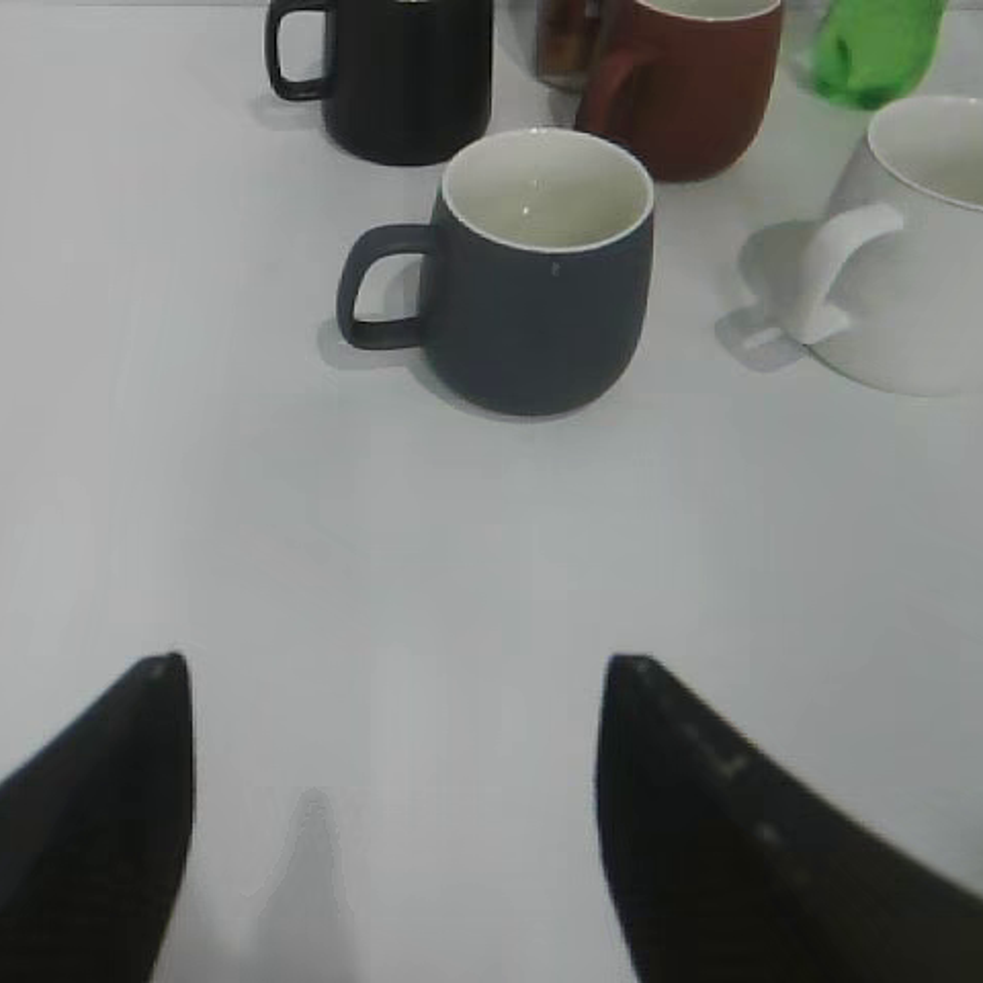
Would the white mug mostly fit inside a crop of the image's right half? yes
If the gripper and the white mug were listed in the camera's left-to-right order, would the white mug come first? no
